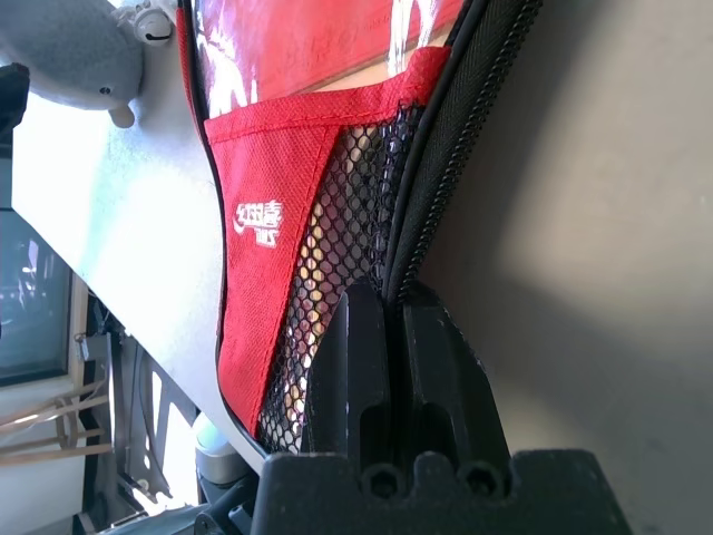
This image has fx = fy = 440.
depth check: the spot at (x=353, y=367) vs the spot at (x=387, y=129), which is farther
The spot at (x=387, y=129)
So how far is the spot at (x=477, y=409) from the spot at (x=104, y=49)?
28.7 cm
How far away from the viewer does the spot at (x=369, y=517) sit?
5.3 cm
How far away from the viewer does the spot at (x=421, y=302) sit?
10.4 cm
